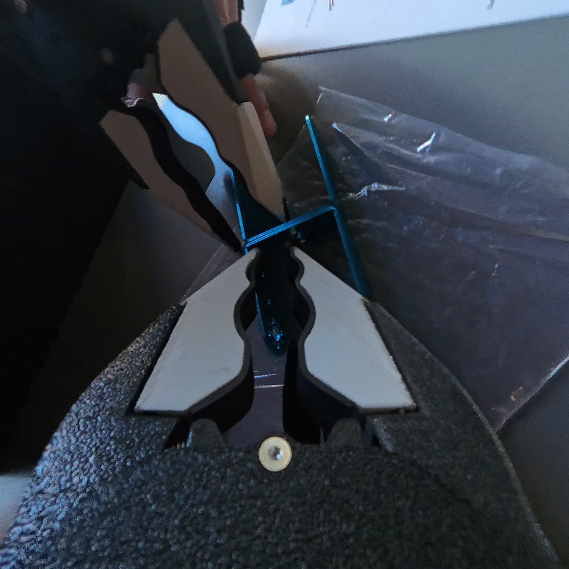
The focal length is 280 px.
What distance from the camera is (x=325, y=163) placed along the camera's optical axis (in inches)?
6.12

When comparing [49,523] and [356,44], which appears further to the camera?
[356,44]

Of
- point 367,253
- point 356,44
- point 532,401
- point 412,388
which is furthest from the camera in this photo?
point 356,44

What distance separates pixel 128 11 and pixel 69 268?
0.220 metres

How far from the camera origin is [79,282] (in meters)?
0.267

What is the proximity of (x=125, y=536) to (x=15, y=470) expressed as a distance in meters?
0.350

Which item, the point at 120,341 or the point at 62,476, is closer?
the point at 62,476

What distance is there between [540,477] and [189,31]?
0.229 metres

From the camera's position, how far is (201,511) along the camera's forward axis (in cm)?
4.5

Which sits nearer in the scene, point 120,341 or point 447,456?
point 447,456

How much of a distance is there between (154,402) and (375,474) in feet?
0.161

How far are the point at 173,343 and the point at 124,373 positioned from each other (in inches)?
0.55

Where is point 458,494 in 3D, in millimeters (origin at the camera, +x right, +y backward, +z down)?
(31, -51, 37)

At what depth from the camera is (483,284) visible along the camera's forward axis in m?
0.128

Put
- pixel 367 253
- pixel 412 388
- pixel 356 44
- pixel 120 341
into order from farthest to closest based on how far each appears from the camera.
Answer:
pixel 120 341 → pixel 356 44 → pixel 367 253 → pixel 412 388

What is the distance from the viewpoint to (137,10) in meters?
0.112

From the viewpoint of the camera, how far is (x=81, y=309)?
260 millimetres

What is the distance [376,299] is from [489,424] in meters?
0.069

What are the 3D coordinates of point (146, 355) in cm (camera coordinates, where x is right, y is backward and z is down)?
(-3.8, -7.6, 1.9)

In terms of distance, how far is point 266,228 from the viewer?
0.170 metres

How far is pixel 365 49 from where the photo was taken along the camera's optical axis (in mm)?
170

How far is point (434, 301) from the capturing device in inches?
5.35

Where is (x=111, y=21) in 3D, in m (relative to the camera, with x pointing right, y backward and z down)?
(-0.075, -0.115, -0.115)
